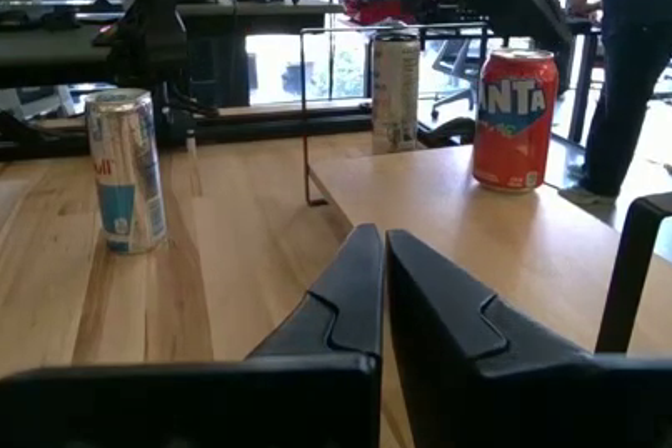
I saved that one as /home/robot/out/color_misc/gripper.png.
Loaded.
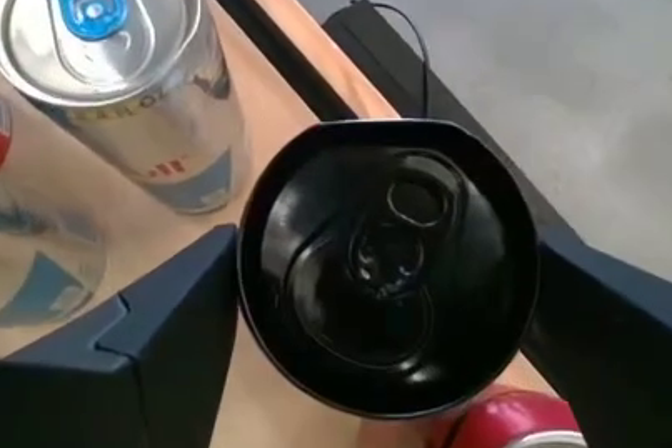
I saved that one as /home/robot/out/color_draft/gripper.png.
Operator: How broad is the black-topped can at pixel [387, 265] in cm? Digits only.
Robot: 5.4
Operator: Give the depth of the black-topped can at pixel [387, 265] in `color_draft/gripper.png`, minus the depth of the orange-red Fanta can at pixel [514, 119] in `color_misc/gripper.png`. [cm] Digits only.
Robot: -37.2
